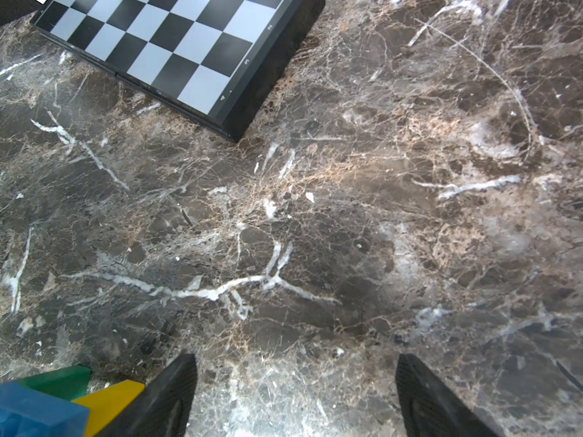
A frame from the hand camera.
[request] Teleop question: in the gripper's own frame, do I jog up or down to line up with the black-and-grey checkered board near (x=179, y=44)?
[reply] up
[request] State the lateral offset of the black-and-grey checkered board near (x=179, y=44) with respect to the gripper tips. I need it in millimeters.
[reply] 97 mm left
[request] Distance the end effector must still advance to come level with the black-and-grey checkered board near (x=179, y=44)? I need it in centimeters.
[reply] 18.1 cm
